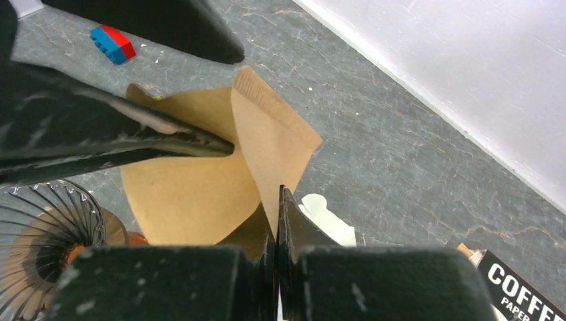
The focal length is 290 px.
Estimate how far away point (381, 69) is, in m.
0.60
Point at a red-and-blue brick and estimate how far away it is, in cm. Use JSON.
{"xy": [113, 43], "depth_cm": 49.5}
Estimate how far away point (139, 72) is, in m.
0.51
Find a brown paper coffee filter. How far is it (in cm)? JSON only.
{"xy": [195, 196], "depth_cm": 14.4}
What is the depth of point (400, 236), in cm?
45.0
